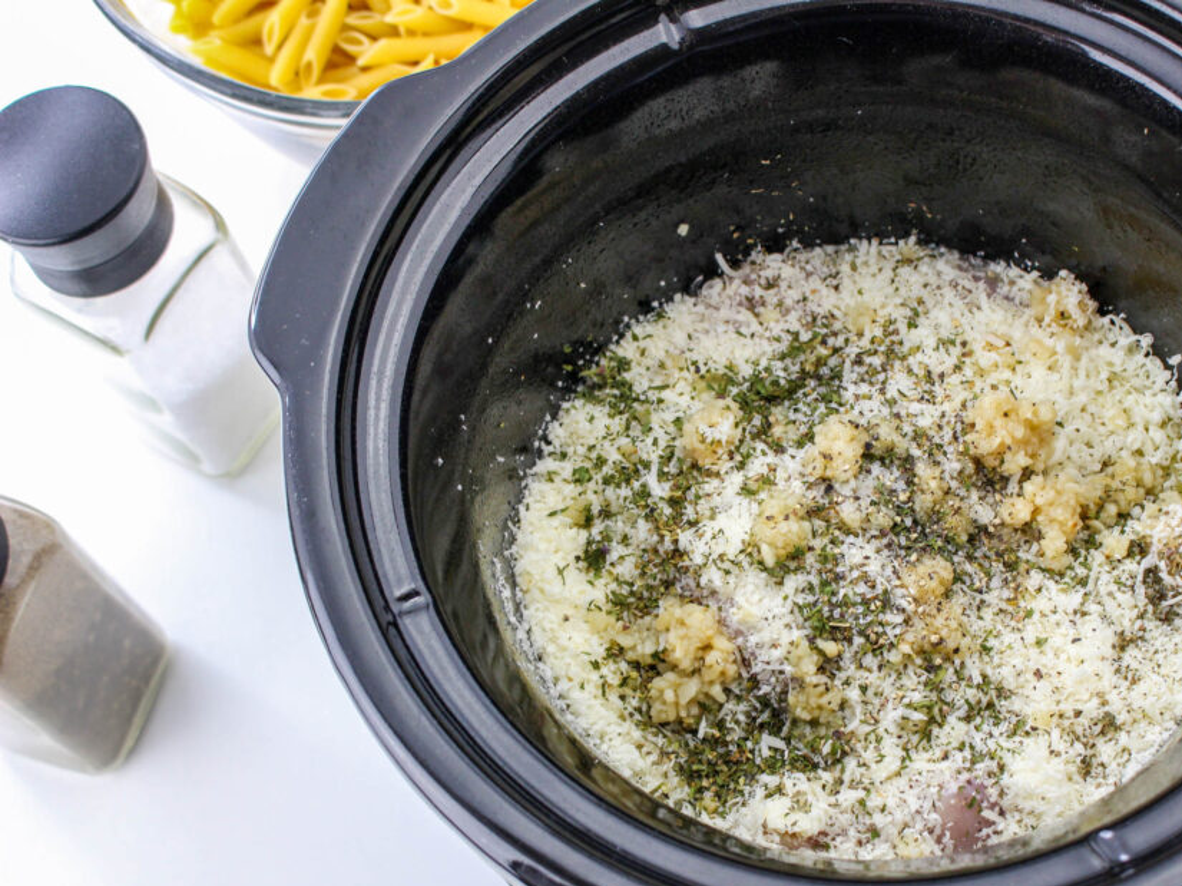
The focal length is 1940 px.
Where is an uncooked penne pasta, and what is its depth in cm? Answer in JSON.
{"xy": [417, 48], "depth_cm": 63.4}
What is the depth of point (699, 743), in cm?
54.5
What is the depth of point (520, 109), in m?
0.515
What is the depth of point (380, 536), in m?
0.480
